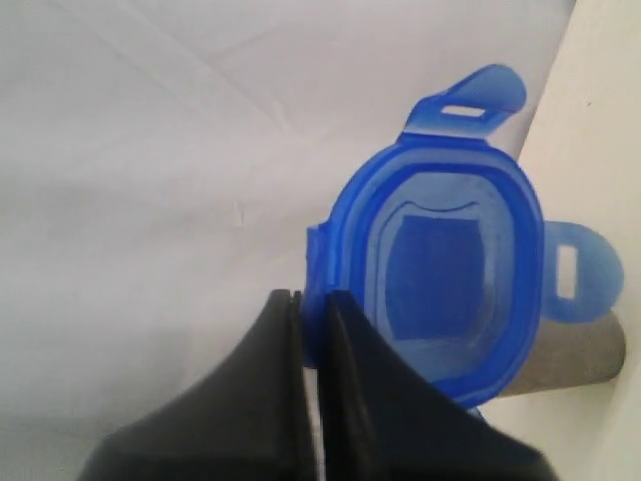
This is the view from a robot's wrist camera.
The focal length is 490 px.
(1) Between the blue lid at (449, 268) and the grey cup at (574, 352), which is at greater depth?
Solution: the grey cup
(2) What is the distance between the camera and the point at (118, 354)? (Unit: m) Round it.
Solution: approx. 0.44 meters
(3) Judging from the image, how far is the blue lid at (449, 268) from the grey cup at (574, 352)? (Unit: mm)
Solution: approx. 227 millimeters
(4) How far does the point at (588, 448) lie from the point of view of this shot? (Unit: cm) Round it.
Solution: approx. 39 centimeters
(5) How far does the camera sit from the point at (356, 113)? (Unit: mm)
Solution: approx. 434 millimeters
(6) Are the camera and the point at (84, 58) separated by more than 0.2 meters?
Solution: yes
